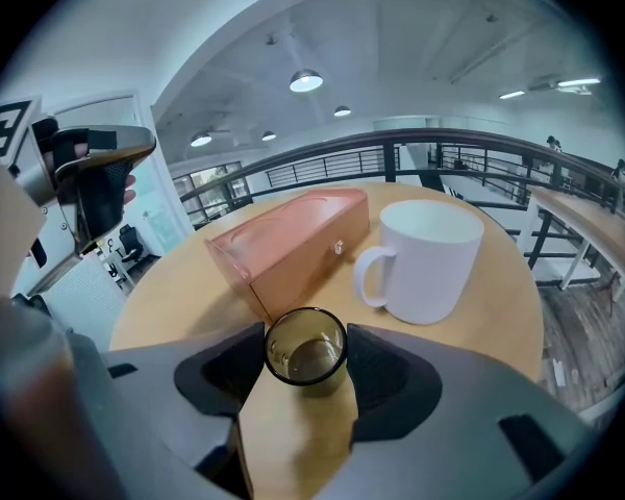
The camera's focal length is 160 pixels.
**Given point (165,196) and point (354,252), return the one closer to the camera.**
Point (354,252) is in front.

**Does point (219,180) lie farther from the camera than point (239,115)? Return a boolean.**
false

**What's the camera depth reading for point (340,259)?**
23.1 centimeters.

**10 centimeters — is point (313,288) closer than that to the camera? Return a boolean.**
false

